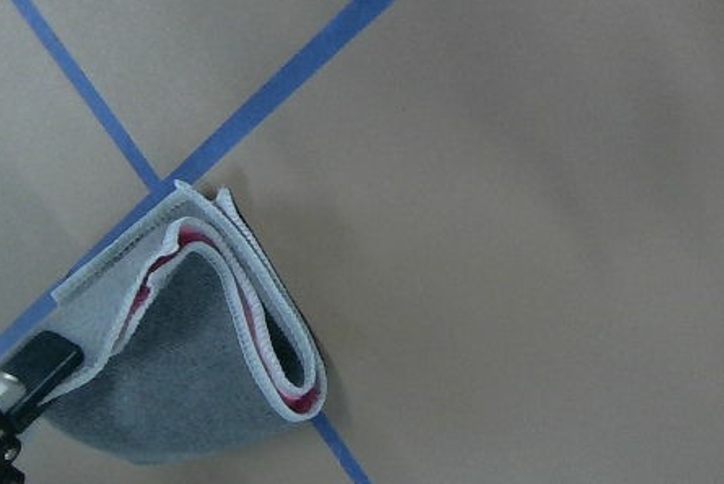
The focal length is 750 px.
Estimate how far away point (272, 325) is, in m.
0.33
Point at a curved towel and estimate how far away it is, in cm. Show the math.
Location: (202, 362)
Edges: (106, 248), (221, 449)
Span in pixels = √((221 - 106)² + (449 - 248)²) = 232 px
Real span ≈ 11.0 cm
Depth = focal length × real span / span in pixels = 750 × 11.0 / 232 = 35.6 cm
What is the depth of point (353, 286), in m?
0.31
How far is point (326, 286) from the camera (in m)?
0.32
